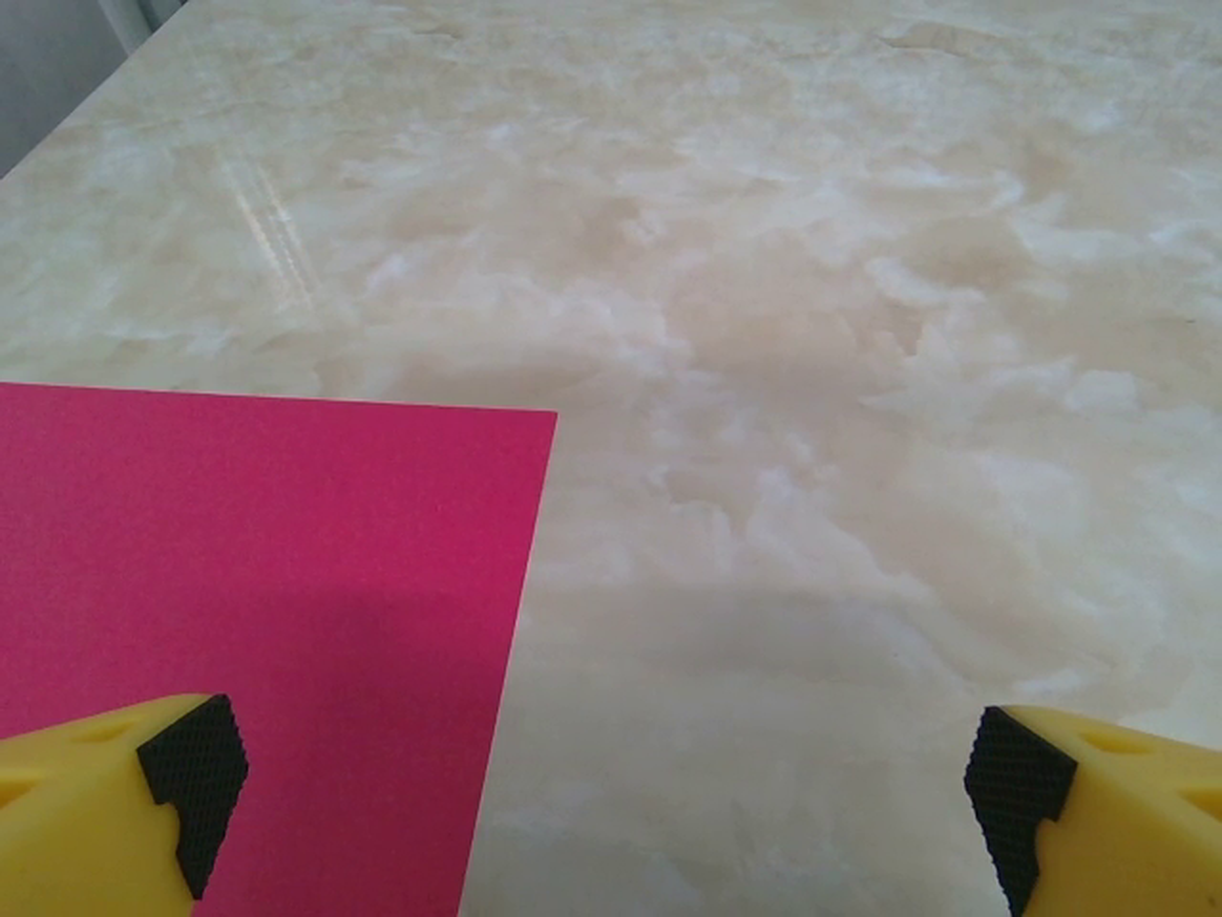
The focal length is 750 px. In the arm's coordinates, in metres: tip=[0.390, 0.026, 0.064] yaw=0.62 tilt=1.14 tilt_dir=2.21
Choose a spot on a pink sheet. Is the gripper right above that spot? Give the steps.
Pink sheet: at (312, 562)
Spot straight below the gripper: (612, 842)
Gap right in the image ≈ -0.069 m
Gap up in the image ≈ 0.059 m
Image right, in the arm's axes = (cos(yaw), sin(yaw)) = (cos(0.62), sin(0.62)) = (0.814, 0.581)
Image up, in the arm's axes = (-sin(yaw), cos(yaw)) = (-0.581, 0.814)
Move = gap right × image right + gap up × image up = -0.069 × (0.814, 0.581) + 0.059 × (-0.581, 0.814) = (-0.090, 0.008) m
New position = tip + move = (0.390, 0.026) + (-0.090, 0.008) = (0.300, 0.034) m
Distance to move = √((-0.090)² + 0.008²) = 0.090 m
Lined up (within 0.02 m)? 0.090 ≥ 0.02, so no
